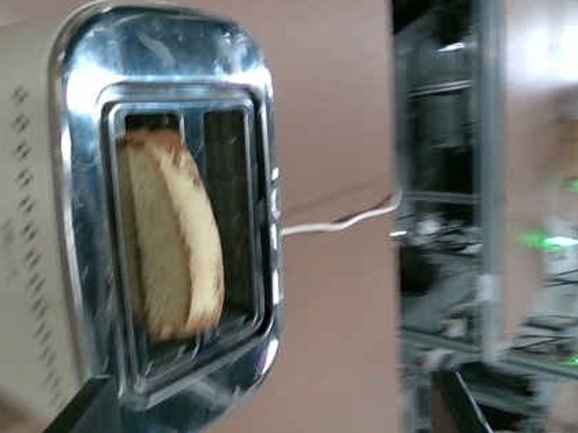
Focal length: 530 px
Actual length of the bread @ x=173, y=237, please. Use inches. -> I'd guess 4.3 inches.
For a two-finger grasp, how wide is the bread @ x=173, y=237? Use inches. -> I'd estimate 1.7 inches.
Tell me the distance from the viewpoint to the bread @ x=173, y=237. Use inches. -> 10.1 inches, roughly.
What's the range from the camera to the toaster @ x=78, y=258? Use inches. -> It's about 9.7 inches away.
